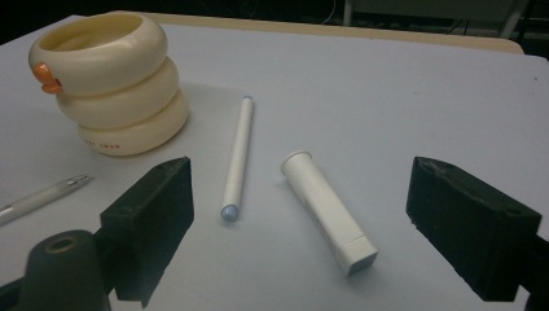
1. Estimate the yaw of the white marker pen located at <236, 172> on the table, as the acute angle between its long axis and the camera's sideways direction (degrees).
88
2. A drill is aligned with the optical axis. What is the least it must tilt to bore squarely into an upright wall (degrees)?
45
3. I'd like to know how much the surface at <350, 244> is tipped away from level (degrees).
10
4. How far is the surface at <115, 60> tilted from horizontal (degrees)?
69
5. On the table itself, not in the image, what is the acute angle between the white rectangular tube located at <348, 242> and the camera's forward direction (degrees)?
18
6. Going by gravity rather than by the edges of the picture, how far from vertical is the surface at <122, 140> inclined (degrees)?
12
